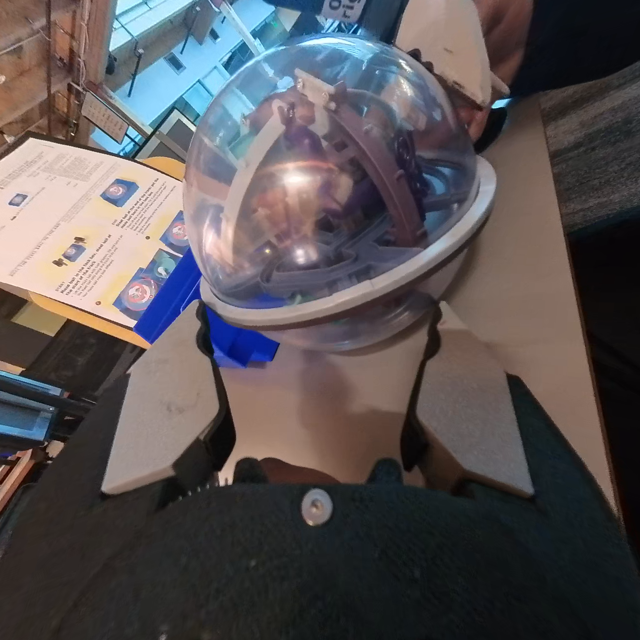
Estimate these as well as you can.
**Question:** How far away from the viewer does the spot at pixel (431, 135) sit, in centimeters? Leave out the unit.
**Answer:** 9.7

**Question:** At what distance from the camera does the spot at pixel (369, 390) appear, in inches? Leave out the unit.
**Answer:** 7.0

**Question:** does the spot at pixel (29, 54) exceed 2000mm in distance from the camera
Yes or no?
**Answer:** Yes.

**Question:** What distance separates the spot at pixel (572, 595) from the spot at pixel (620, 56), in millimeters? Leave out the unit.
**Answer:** 327

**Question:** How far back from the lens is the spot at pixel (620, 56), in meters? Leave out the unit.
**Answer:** 0.192

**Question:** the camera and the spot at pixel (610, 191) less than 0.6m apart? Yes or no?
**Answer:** No.

